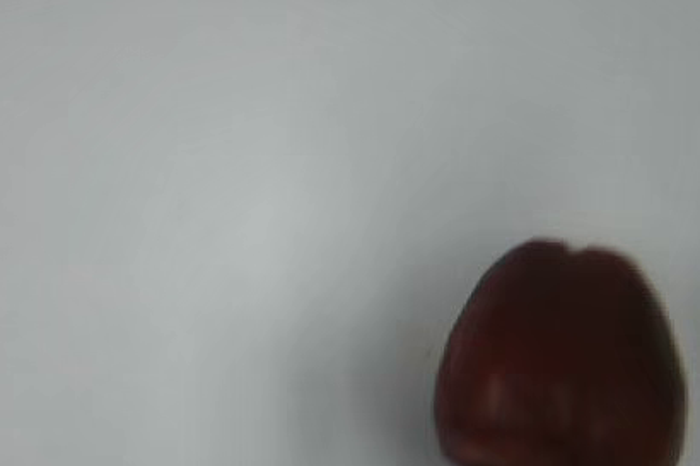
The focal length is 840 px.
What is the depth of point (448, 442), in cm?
25.0
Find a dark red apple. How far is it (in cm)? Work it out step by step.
Location: (564, 379)
Opposite edges: (452, 330), (685, 414)
Size in pixels = √((685 − 452)² + (414 − 330)²) = 248 px
True size ≈ 7.3 cm
Depth = focal length × true size / size in pixels = 840 × 7.3 / 248 = 24.7 cm
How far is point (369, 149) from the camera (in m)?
0.295
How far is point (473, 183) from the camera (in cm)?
29.2
